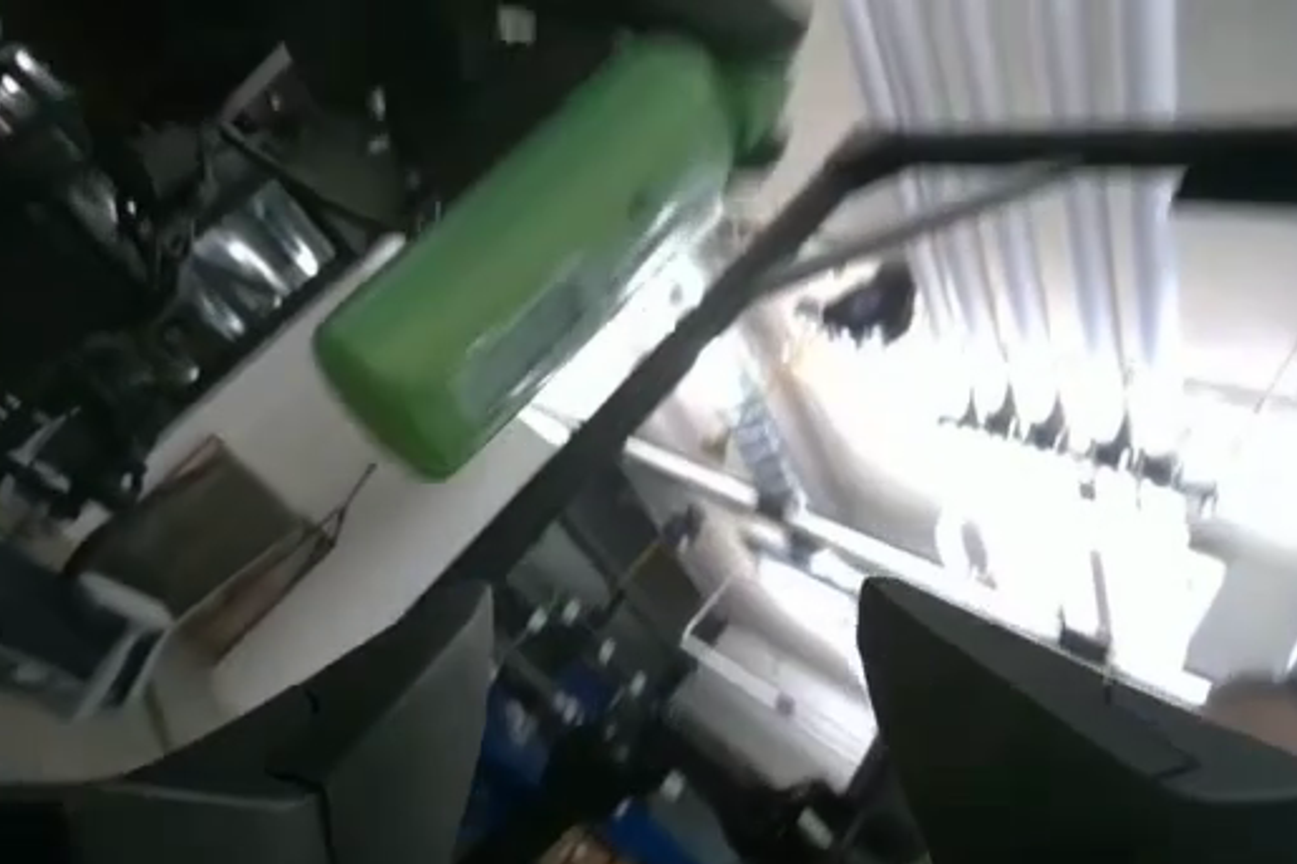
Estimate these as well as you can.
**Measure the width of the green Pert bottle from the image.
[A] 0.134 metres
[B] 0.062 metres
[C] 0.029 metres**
C

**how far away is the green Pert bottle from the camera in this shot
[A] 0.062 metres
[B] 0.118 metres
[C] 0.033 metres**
B

